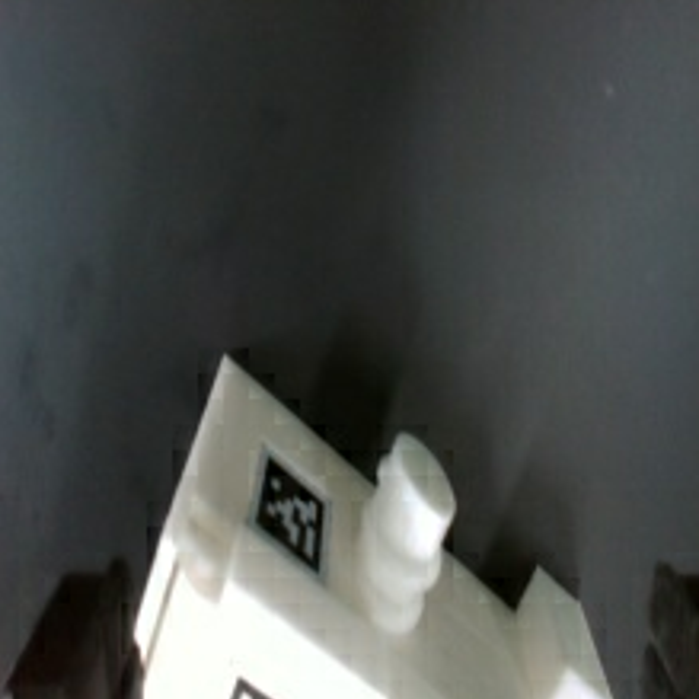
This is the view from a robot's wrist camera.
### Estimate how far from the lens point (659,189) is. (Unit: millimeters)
Looks like 154 millimeters.

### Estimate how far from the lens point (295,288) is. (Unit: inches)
Depth: 6.4 inches.

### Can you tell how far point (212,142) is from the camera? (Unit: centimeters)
About 15.3 centimeters.

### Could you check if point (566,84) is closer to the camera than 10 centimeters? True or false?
False.

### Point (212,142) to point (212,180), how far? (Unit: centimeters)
Estimated: 0.7 centimeters.

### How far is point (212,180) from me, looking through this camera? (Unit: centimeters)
Its depth is about 15.6 centimeters.

